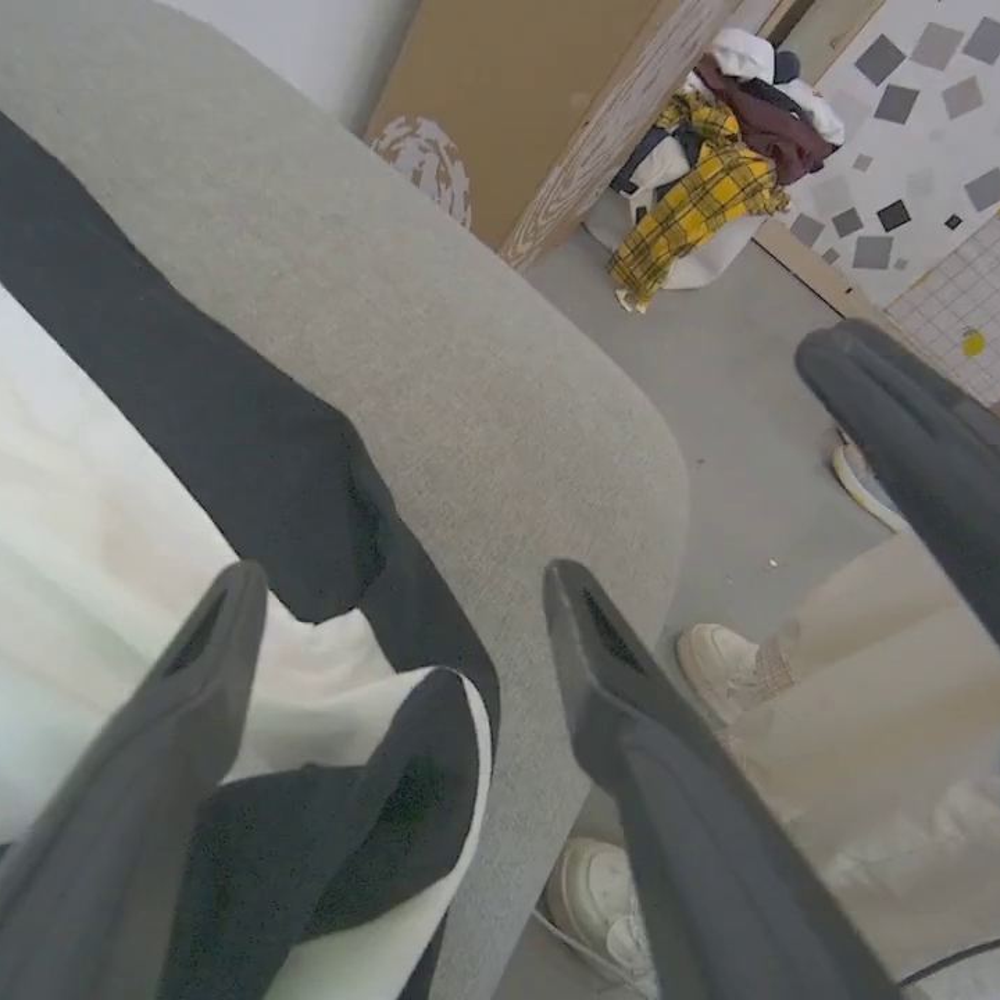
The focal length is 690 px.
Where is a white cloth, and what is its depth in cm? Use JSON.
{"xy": [796, 88], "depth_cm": 111.4}
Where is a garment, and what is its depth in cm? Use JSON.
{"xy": [728, 189], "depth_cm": 108.9}
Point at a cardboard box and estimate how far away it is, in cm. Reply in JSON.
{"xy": [529, 85], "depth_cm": 83.6}
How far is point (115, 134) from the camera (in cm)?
29.6
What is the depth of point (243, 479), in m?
0.221
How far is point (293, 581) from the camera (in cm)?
21.1
